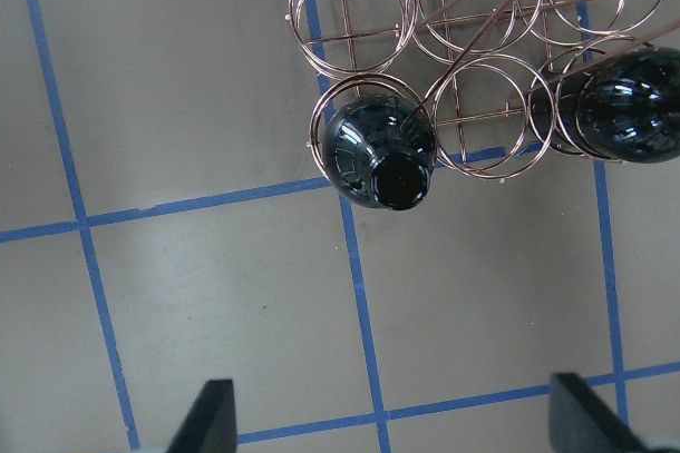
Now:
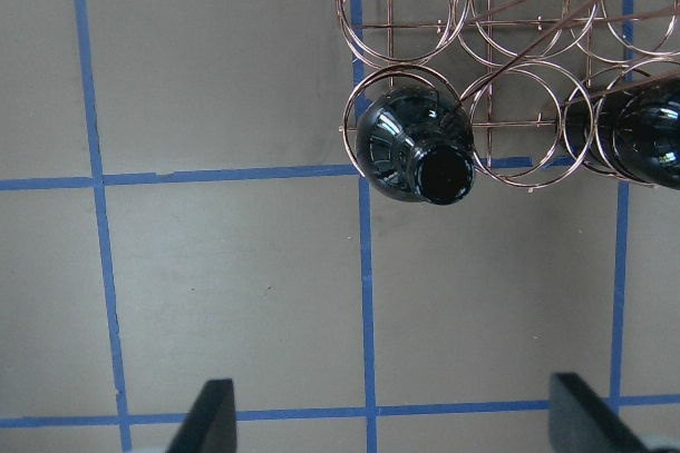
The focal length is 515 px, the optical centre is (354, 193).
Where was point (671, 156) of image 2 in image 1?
[631, 131]
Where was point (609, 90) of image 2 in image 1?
[565, 73]
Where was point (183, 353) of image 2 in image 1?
[187, 382]
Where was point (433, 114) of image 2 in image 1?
[392, 120]
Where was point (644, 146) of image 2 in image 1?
[606, 124]
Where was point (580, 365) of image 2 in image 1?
[580, 346]
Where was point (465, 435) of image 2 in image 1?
[476, 429]
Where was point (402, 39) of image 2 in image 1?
[363, 47]
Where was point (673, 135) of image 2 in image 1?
[630, 110]
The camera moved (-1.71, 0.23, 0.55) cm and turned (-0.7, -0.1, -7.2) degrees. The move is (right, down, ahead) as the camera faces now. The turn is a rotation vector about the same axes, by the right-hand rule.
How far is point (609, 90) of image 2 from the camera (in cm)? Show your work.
In image 1: (565, 73)
Lens distortion: small
Without the rotation = (565, 73) rotated by (0.7, 0.1, 7.2) degrees = (580, 94)
Disparity in x = 580 - 609 = -29 px
Pixels from centre = 580 - 354 = 226 px
Depth = (focal length * move right - pixels from centre * move ahead) / disparity = (515 * (-1.71) - 226 * 0.55) / (-29) = (-880.65 - 124.3) / (-29) = -1004.95 / (-29) = 34.7 cm
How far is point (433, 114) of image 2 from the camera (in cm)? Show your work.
In image 1: (392, 120)
Lens distortion: small
Without the rotation = (392, 120) rotated by (0.7, 0.1, 7.2) degrees = (402, 119)
Disparity in x = 402 - 433 = -31 px
Pixels from centre = 402 - 354 = 48 px
Depth = (focal length * move right - pixels from centre * move ahead) / disparity = (515 * (-1.71) - 48 * 0.55) / (-31) = (-880.65 - 26.4) / (-31) = -907.05 / (-31) = 29.3 cm
